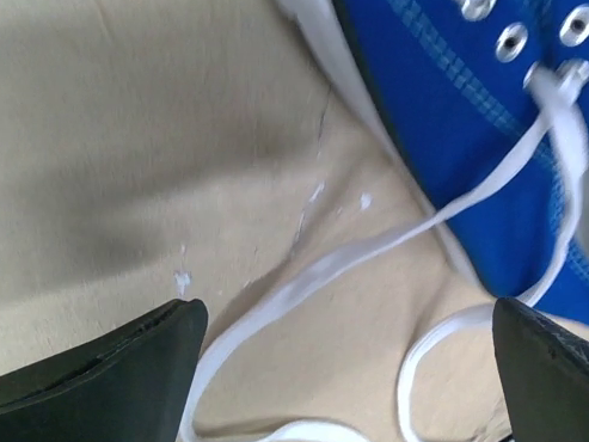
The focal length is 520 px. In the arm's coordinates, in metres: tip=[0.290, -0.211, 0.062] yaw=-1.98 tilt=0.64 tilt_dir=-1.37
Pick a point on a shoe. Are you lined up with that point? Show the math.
Shoe: pixel (458, 22)
Spot straight below the gripper: (281, 240)
Error right in the picture ≈ 0.038 m
Error up in the picture ≈ 0.075 m
Picture right, in the arm's axes = (cos(yaw), sin(yaw)) = (cos(-1.98), sin(-1.98)) = (-0.398, -0.917)
Picture up, in the arm's axes = (-sin(yaw), cos(yaw)) = (0.917, -0.398)
Move = error right * picture right + error up * picture up = 0.038 * (-0.398, -0.917) + 0.075 * (0.917, -0.398) = (0.054, -0.065) m
New position = tip + move = (0.290, -0.211) + (0.054, -0.065) = (0.344, -0.276) m
Distance to move = sqrt(0.054^2 + (-0.065)^2) = 0.085 m
Lined up (within 0.02 m)? 0.085 >= 0.02, so no
